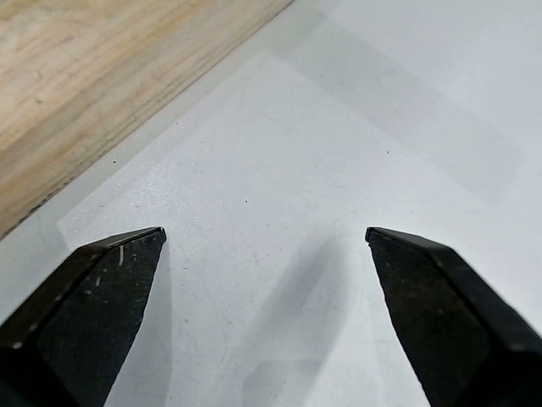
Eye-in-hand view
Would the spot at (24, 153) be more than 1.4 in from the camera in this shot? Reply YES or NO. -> YES.
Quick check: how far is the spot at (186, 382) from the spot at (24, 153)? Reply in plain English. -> distance from the spot at (186, 382) to the spot at (24, 153) is roughly 9.6 cm
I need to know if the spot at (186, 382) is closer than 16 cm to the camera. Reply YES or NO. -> YES.
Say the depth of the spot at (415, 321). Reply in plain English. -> Measured from the camera, the spot at (415, 321) is 7.1 cm away.
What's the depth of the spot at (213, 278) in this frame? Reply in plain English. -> The depth of the spot at (213, 278) is 10.5 cm.
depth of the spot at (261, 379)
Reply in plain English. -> The distance from the camera to the spot at (261, 379) is 9.7 cm.
